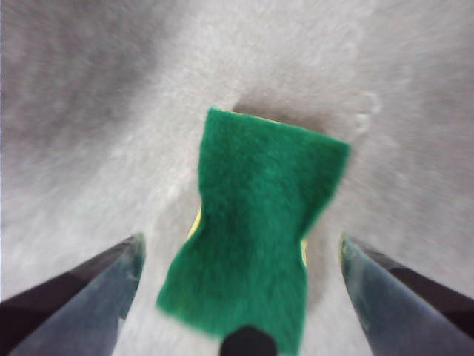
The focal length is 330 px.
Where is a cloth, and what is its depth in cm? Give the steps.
Location: (256, 230)
Opposite edges: (225, 337), (279, 122)
Size in the image = sqrt((279 - 225)^2 + (337 - 122)^2) = 222 px
Real size ≈ 9.8 cm
Distance from the camera = focal length * real size / size in the image = 330 * 9.8 / 222 = 14.6 cm
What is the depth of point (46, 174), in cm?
19.3
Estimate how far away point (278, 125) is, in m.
0.146
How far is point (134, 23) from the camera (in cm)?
19.3
